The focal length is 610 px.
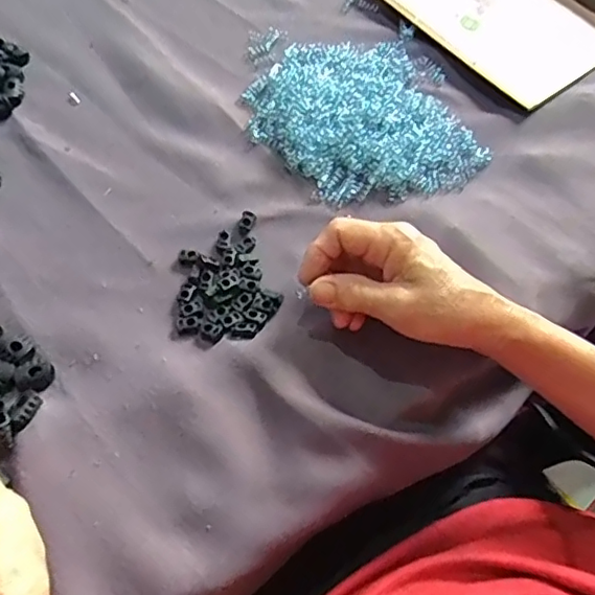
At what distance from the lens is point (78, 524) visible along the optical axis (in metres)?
0.333

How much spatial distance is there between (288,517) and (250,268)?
0.159 meters

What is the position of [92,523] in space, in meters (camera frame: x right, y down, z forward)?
(-0.109, 0.120, 0.334)

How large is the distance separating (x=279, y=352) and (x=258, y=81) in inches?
9.56

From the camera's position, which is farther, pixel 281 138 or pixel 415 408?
pixel 281 138

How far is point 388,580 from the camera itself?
1.158 ft

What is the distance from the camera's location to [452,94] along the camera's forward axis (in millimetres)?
501

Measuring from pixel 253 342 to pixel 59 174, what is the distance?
0.667 ft

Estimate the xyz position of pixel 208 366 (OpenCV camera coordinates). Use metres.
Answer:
(-0.054, 0.042, 0.373)

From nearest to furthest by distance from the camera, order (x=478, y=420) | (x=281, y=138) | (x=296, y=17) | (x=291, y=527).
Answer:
(x=291, y=527) < (x=478, y=420) < (x=281, y=138) < (x=296, y=17)

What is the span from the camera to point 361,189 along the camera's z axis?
0.448m

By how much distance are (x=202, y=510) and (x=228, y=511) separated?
1.4 centimetres

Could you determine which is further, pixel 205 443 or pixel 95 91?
pixel 95 91

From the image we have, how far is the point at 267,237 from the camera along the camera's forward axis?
16.77 inches

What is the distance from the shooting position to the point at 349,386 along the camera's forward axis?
1.235ft

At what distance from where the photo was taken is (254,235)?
16.71 inches

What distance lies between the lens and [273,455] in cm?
35.3

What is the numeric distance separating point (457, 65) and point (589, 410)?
306mm

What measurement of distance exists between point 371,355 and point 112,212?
21.1 cm

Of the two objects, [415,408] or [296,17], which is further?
[296,17]

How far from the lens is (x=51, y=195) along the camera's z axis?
1.453ft

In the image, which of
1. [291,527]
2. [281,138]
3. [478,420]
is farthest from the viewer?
[281,138]

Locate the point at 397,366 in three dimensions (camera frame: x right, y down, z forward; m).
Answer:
(0.065, 0.044, 0.389)
